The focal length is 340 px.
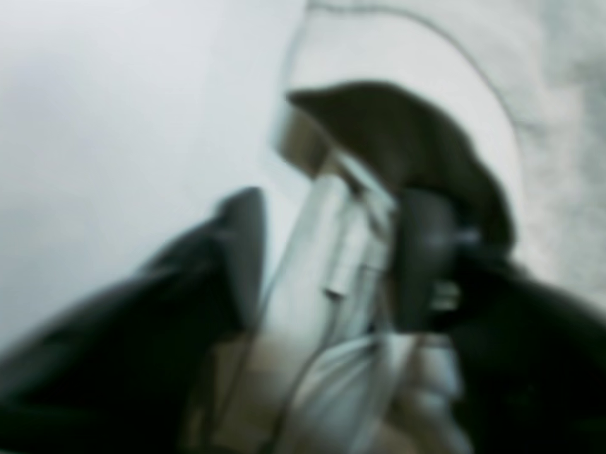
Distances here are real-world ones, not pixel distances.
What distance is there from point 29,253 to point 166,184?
0.036 m

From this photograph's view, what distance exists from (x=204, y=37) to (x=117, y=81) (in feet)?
0.078

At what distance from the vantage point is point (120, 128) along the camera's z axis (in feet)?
0.293

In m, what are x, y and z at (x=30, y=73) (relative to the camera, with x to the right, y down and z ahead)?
(-0.061, -0.035, 0.082)

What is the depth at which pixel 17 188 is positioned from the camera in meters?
0.086

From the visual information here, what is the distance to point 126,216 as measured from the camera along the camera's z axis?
94mm

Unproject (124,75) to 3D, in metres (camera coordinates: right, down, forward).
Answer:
(-0.043, -0.037, 0.087)

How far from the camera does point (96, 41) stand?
84 mm

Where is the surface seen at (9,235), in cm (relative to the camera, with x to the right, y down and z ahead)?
(-7.0, 0.2, 8.7)

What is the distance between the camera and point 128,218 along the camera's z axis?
0.308ft

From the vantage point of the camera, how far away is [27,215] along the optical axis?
0.088 meters

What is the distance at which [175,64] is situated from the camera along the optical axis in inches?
3.54

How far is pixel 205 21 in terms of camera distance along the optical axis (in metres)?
0.091

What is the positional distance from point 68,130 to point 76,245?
2.8 cm

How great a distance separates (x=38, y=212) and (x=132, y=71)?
0.041 metres

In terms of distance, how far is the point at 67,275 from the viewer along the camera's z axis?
0.093 meters
